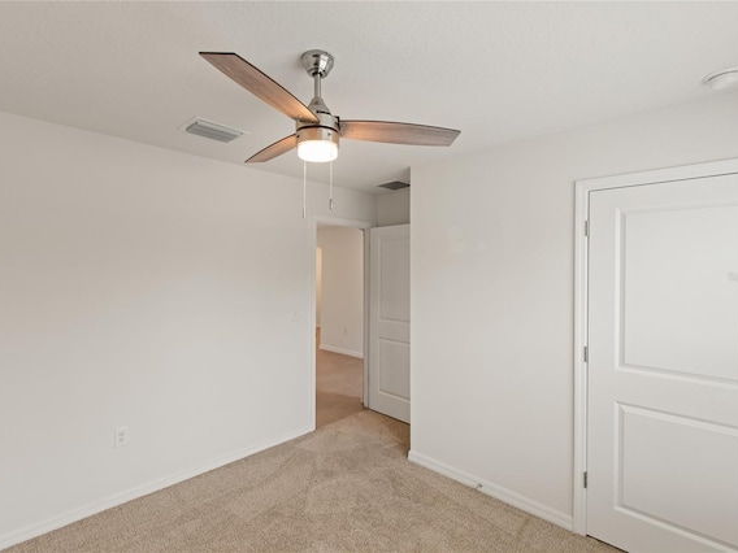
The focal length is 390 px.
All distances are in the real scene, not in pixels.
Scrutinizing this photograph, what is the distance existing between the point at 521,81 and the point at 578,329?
4.79 ft

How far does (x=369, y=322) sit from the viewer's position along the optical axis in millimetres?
4381

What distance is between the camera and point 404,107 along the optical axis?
6.80ft

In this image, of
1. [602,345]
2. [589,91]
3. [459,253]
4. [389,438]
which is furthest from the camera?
[389,438]

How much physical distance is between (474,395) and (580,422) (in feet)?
2.31

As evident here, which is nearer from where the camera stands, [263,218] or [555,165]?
[555,165]

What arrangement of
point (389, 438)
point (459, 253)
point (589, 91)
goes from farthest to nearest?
1. point (389, 438)
2. point (459, 253)
3. point (589, 91)

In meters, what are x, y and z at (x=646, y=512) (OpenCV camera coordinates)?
(1.52, 1.29, 2.17)

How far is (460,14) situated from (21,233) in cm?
257

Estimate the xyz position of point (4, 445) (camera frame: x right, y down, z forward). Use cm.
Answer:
(-207, 96, 214)

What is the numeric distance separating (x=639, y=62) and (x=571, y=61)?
30 cm

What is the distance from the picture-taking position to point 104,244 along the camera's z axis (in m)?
2.51

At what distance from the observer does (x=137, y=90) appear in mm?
1894

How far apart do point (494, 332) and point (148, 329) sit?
245 centimetres

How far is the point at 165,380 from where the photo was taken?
2807mm

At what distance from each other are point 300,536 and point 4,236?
2429 millimetres

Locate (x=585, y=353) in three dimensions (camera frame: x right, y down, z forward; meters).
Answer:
(1.30, 0.47, 2.37)

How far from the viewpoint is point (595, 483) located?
2327mm

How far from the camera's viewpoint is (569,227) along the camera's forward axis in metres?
2.42

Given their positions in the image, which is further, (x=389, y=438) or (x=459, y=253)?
(x=389, y=438)

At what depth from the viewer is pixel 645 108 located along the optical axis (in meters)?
2.12

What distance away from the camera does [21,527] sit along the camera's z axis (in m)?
2.18

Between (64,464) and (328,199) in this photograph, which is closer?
(64,464)
